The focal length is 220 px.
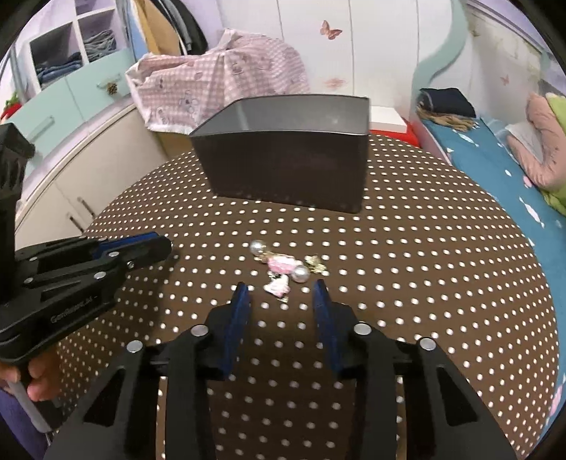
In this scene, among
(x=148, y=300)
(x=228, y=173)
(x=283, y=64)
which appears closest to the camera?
(x=148, y=300)

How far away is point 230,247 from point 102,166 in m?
0.77

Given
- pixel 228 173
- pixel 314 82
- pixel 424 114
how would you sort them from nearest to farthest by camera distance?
pixel 228 173 → pixel 424 114 → pixel 314 82

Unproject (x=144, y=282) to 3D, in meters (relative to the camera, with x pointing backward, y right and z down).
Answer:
(-0.153, -0.114, 0.042)

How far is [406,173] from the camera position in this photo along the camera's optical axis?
0.636 ft

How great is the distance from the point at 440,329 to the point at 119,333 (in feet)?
0.74

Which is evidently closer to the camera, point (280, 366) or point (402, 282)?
point (280, 366)

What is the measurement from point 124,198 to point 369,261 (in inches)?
12.03

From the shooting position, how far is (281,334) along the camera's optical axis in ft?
0.38

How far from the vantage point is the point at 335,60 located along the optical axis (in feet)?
3.23

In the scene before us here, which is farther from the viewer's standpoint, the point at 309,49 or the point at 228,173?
the point at 309,49

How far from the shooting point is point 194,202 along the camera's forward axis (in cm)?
20.9

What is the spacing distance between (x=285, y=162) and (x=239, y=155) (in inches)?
1.46

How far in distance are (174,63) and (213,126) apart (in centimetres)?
90.8

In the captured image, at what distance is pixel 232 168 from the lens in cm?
17.5

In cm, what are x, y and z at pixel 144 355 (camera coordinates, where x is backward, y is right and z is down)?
(-5.8, -4.9, 4.4)

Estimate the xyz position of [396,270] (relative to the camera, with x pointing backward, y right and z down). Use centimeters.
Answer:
(-13.2, 7.6, 2.6)

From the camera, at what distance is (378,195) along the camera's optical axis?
0.584 feet

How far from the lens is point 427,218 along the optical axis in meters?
0.15

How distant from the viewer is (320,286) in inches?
4.21

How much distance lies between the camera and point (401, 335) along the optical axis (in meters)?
0.10

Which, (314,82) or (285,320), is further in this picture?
(314,82)

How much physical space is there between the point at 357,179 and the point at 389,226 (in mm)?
45
